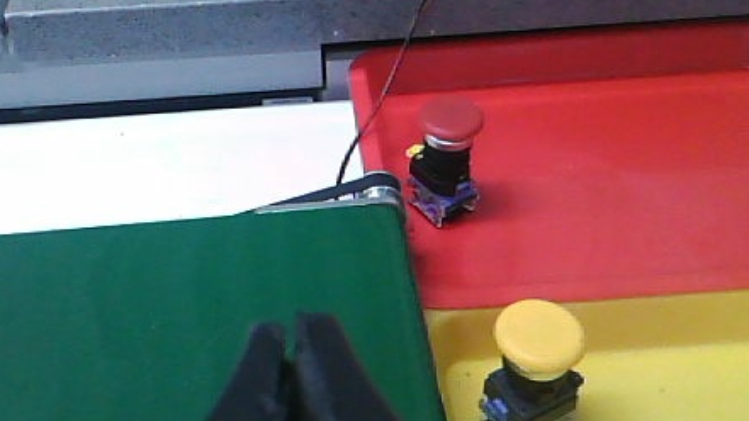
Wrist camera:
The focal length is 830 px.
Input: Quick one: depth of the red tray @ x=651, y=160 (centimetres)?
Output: It's 54.9 cm away.
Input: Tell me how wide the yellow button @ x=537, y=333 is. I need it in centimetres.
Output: The yellow button @ x=537, y=333: about 3.6 cm.
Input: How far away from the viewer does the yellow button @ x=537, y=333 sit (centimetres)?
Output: Close to 35.8 cm.
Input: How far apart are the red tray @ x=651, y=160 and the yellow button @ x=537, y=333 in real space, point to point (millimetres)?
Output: ~242 mm
